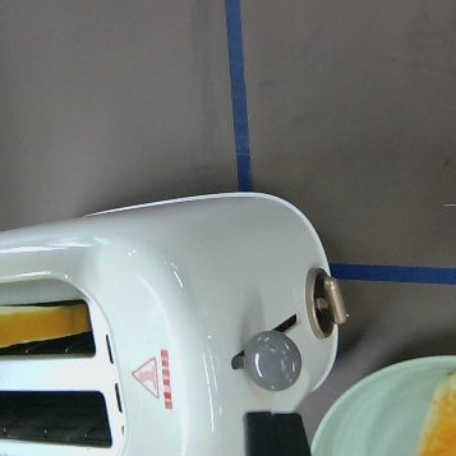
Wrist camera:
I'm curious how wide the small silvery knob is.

1 inch.

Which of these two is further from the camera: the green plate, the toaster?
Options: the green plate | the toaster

the green plate

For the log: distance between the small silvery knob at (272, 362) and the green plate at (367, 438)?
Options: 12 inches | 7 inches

7 inches

